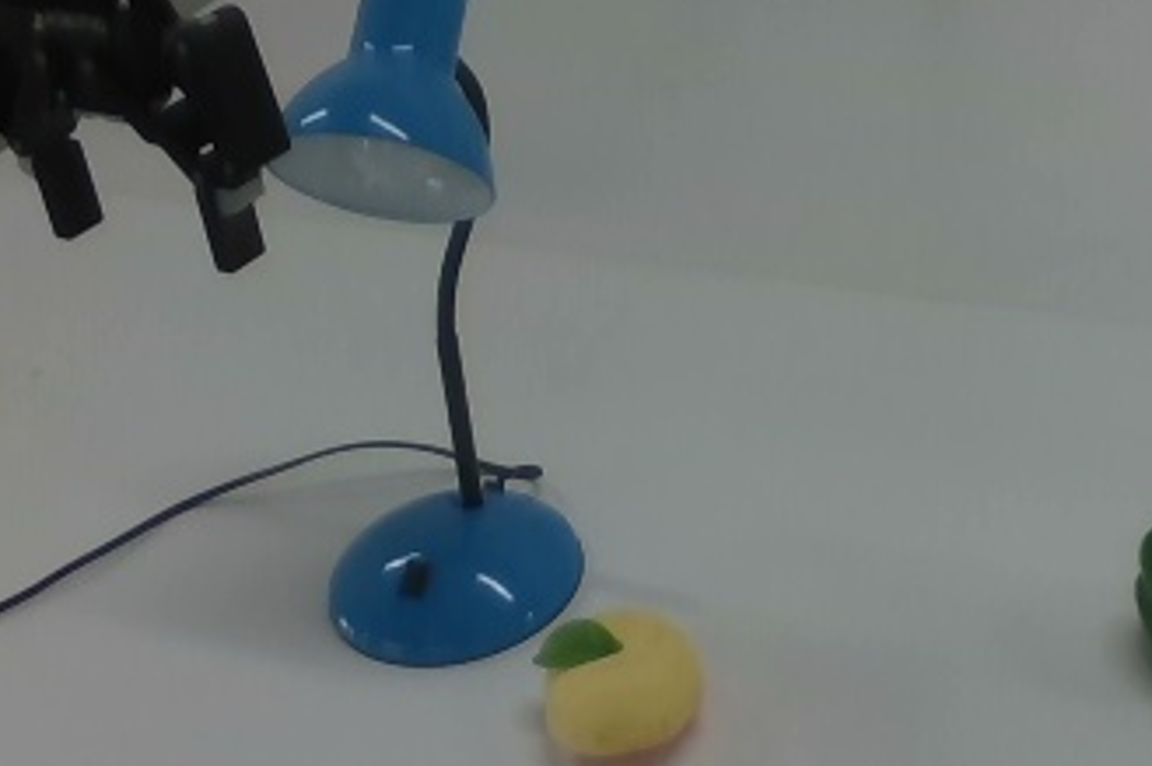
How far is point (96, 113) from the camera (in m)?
0.817
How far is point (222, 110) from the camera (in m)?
0.774
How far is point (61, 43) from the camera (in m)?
0.805
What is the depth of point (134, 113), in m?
0.794
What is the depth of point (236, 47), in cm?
77.8
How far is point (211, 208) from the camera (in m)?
0.808
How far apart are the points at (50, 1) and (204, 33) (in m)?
0.056
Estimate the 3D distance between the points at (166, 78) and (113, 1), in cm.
3.8
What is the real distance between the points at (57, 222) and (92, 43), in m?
0.101
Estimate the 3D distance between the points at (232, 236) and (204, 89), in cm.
6.7
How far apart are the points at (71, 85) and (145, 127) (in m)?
0.043
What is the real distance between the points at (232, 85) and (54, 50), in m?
0.080
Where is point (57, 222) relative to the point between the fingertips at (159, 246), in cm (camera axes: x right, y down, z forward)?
-4.4, -1.1, 1.1
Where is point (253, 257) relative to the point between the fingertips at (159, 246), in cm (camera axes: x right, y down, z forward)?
4.3, 0.5, -2.4
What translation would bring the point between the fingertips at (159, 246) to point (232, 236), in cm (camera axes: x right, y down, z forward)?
3.8, -0.2, -3.9
